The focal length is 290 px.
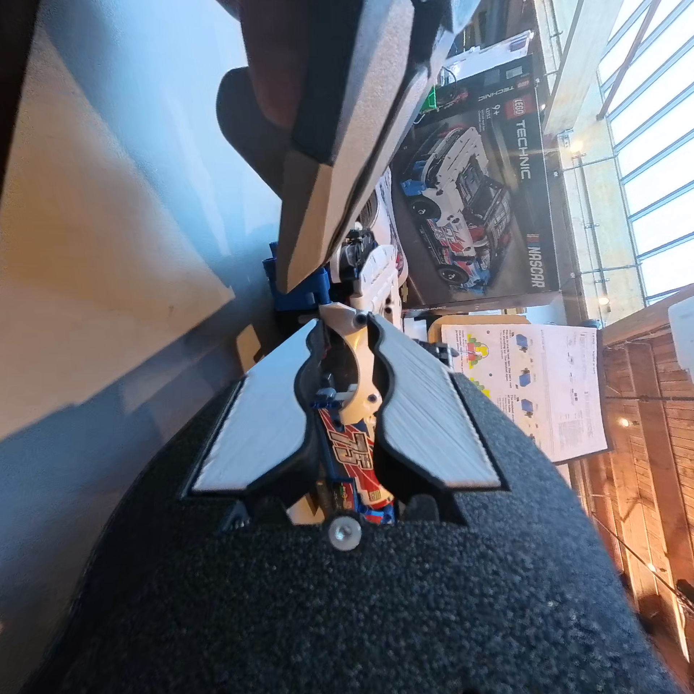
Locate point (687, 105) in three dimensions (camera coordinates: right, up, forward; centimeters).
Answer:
(505.7, 359.2, 432.2)

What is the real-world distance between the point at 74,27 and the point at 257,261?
104mm

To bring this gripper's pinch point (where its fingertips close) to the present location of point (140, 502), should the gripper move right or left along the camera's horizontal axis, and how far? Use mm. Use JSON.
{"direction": "left", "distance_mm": 42}

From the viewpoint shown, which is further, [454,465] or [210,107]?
[210,107]

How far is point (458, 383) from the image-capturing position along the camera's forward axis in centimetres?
9.2

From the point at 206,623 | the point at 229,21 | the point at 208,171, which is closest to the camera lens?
the point at 206,623

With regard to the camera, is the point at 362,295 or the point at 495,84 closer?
the point at 362,295

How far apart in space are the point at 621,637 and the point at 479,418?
0.044 meters

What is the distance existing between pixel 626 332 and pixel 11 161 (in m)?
5.646

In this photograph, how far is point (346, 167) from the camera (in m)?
0.096

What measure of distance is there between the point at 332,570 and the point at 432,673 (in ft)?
0.057

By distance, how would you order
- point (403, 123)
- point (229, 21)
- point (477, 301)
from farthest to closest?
point (477, 301)
point (229, 21)
point (403, 123)

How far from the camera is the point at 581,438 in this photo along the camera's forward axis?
637 millimetres

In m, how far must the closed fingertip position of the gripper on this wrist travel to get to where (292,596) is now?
0.121

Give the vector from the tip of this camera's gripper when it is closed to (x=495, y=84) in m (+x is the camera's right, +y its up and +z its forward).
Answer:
(0.278, 0.477, 0.393)

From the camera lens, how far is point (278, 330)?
19.2 cm

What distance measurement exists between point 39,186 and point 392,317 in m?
0.195

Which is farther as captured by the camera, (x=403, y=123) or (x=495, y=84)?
(x=495, y=84)

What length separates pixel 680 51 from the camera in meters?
4.233

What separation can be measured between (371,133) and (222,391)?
96 millimetres

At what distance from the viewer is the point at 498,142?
530 mm

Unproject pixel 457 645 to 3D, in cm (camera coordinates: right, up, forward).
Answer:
(1.5, -4.1, 4.0)

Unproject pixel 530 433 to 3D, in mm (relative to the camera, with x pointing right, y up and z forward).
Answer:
(367, -174, 584)

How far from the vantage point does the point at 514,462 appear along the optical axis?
6.8 cm

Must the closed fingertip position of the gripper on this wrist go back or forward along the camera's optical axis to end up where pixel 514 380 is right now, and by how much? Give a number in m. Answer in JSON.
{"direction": "forward", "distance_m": 0.438}

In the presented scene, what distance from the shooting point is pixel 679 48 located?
13.911 feet

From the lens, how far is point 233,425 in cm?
7.7
